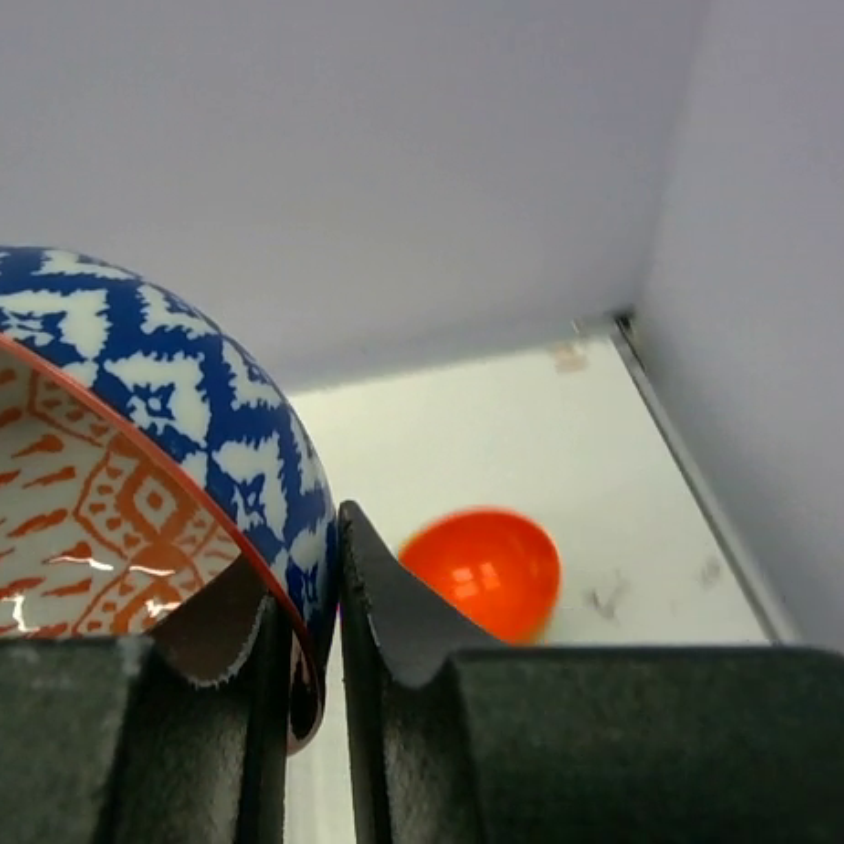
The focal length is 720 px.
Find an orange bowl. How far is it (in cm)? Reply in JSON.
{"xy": [486, 559], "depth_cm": 50.0}
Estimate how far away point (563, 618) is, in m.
0.513
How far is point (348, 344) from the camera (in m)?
0.694
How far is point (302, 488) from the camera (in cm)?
10.8
